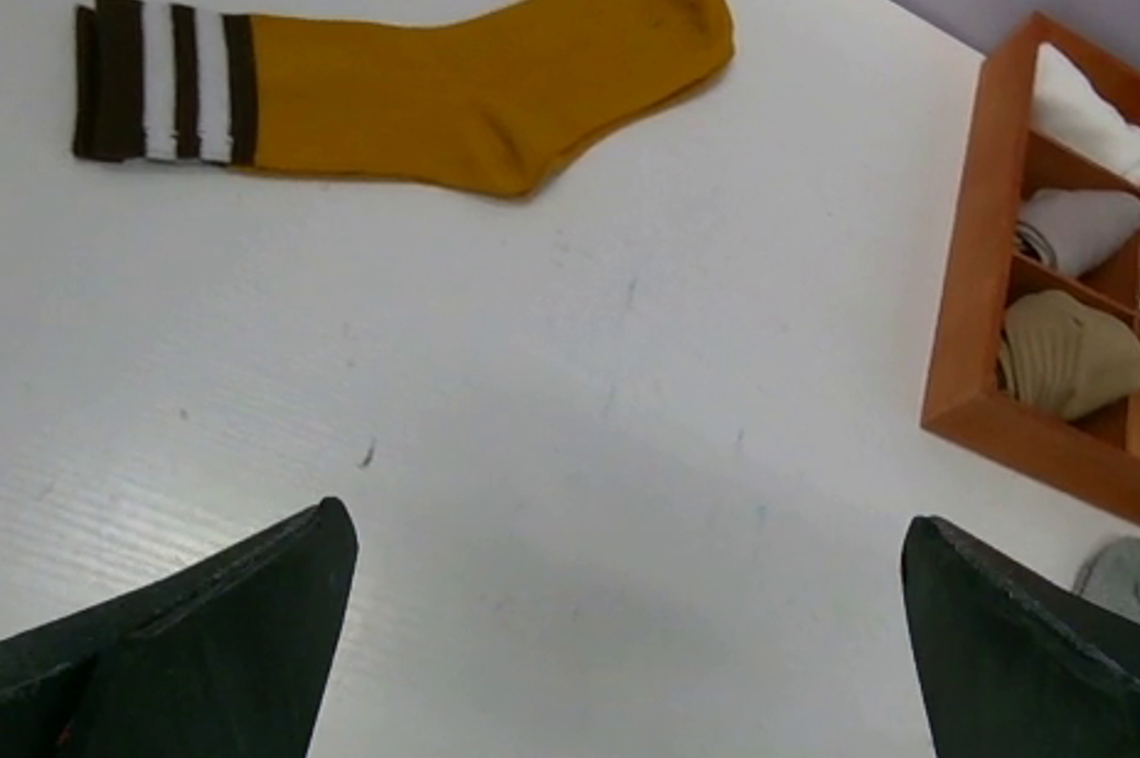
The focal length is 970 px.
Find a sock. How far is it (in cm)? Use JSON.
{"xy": [483, 104], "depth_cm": 44.7}
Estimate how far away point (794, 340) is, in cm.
47.8
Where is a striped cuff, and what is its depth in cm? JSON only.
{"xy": [166, 70], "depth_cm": 39.4}
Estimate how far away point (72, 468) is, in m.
0.346
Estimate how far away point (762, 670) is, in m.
0.418
